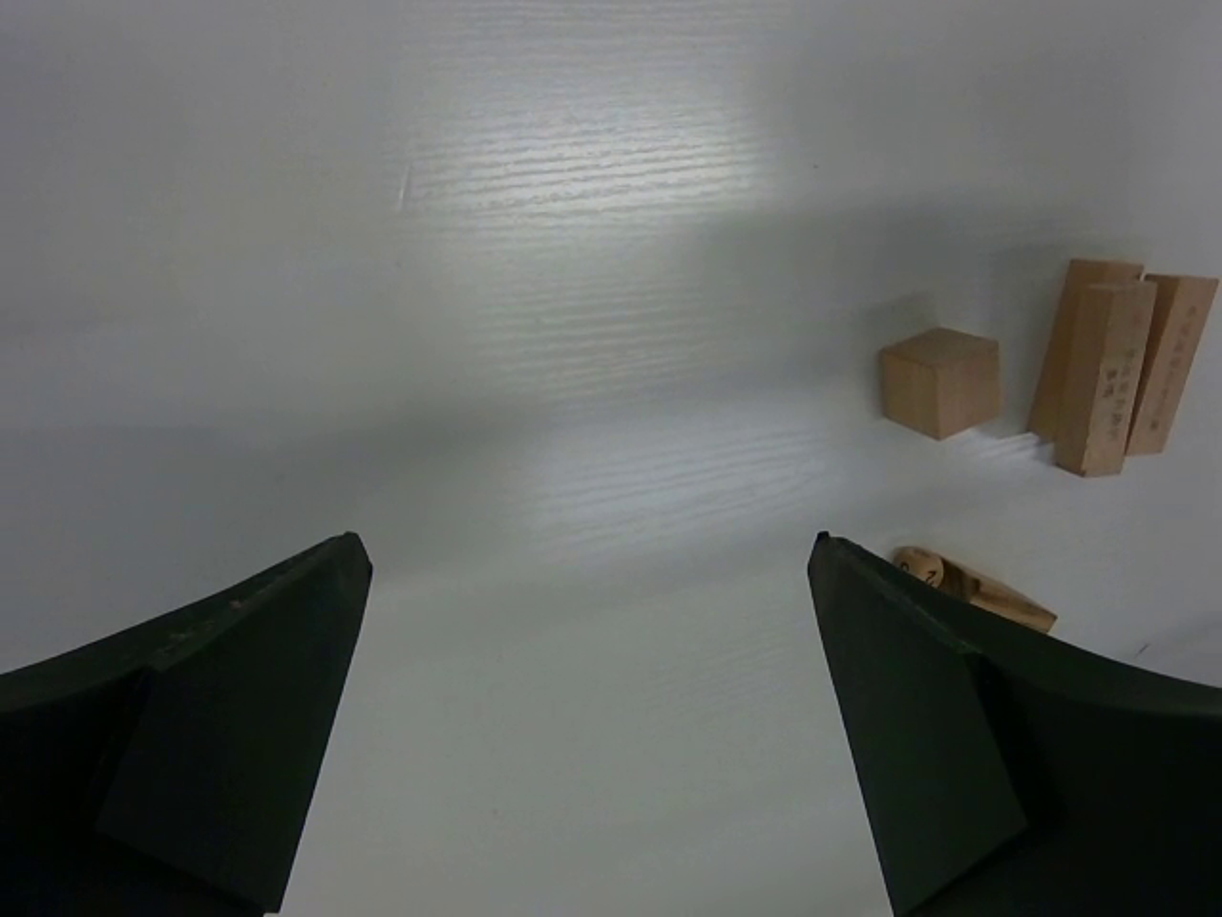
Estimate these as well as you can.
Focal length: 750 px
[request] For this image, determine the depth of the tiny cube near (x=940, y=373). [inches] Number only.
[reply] 10.3
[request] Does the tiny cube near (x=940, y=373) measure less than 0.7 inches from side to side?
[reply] no
